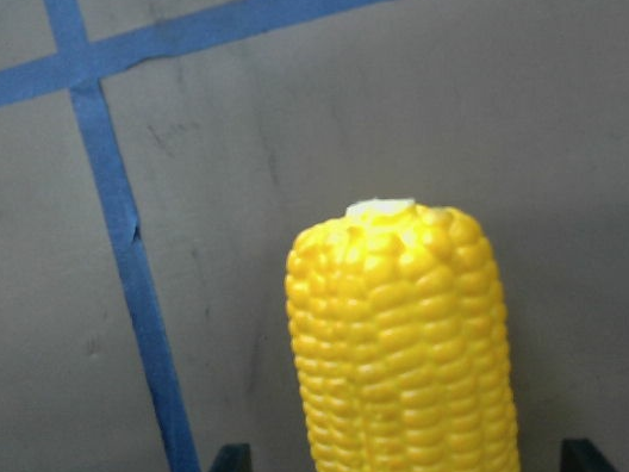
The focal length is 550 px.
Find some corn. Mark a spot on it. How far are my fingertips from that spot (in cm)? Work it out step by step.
Where the fingertips would meet: at (402, 458), depth ≈ 16.0 cm
Corn: at (397, 311), depth ≈ 11.0 cm
Forward = object depth − fingertip depth = 11.0 − 16.0 = -5.0 cm
Right of the fingertips ≈ -0.5 cm
Down from the fingertips ≈ -4.8 cm
Straight-line distance = √(forward² + right² + down²) = √((-5.0)² + (-0.5)² + (-4.8)²) = 6.9 cm
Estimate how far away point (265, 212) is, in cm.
15.8
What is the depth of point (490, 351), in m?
0.12
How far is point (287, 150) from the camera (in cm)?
15.4
